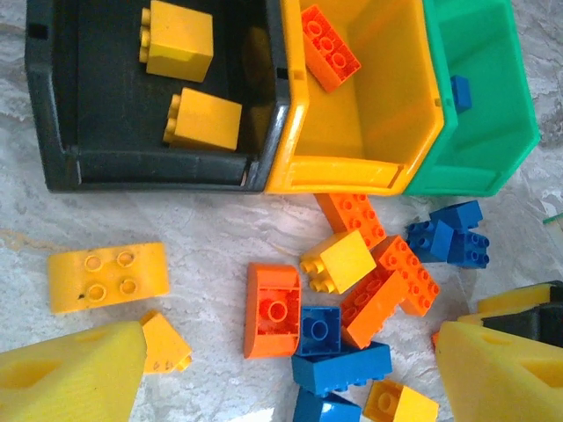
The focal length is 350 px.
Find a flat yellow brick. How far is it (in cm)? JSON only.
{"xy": [106, 276], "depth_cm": 18.8}
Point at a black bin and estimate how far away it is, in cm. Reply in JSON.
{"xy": [53, 132], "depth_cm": 15.7}
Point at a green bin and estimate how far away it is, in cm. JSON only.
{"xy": [500, 115], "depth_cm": 31.6}
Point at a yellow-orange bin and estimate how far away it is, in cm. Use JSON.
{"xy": [387, 97], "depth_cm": 28.0}
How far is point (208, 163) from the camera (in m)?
0.20
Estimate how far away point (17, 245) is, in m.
0.19
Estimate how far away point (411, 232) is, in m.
0.31
